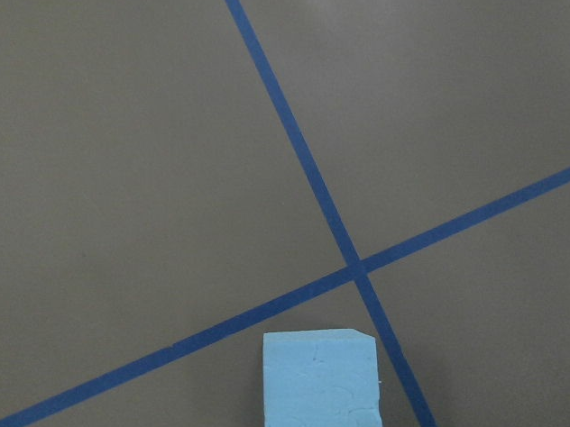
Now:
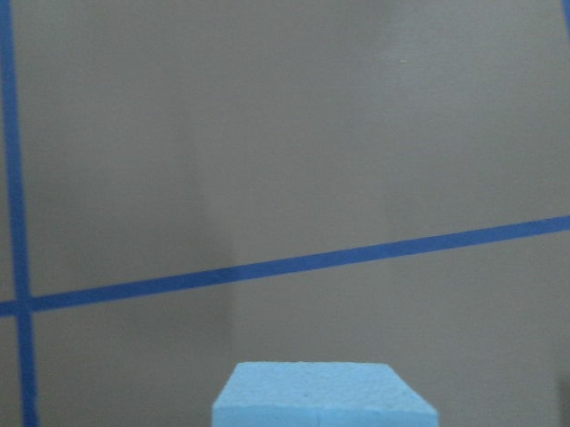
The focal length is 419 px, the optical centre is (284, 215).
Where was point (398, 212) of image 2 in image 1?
out of view
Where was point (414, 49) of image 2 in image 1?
out of view
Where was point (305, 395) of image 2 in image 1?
moved
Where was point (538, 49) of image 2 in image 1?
out of view
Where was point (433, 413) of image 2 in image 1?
moved
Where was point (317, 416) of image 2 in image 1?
moved
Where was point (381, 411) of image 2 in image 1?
moved
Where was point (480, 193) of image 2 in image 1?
out of view
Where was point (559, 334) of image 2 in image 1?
out of view
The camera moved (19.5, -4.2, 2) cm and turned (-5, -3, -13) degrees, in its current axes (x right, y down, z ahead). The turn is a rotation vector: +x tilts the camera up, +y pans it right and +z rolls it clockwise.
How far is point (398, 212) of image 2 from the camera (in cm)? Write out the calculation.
In image 1: out of view, so can't triangulate
Depth by eye ~ 28.2 cm
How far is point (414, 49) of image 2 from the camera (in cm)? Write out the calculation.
In image 1: out of view, so can't triangulate
Depth by eye ~ 29.3 cm
